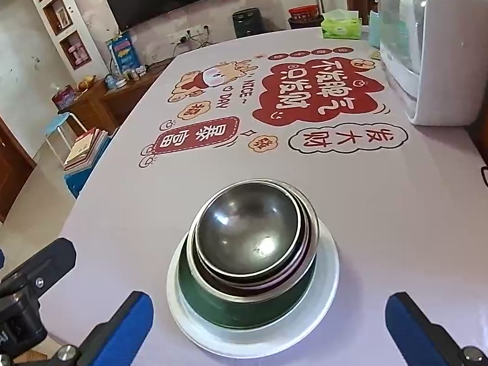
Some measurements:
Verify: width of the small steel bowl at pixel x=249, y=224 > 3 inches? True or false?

true

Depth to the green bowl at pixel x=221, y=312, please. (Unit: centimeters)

29.9 centimeters

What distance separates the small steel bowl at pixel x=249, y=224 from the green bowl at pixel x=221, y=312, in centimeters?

10.7 centimeters

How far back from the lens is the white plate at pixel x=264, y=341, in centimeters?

28.2 centimeters

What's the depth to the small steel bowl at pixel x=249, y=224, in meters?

0.288 meters

